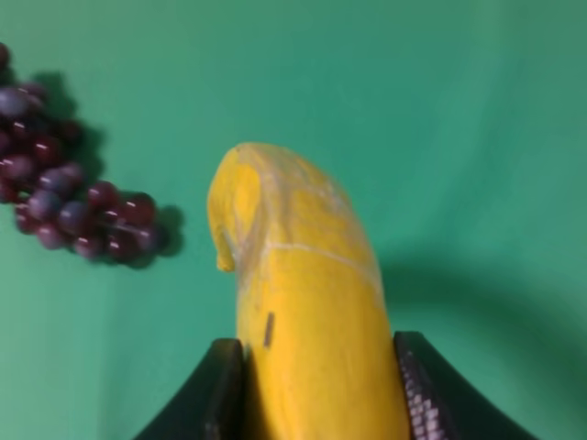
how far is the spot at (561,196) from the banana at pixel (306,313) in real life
233mm
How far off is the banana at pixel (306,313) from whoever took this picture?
97mm
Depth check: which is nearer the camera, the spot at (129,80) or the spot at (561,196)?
the spot at (561,196)
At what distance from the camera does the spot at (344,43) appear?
353mm
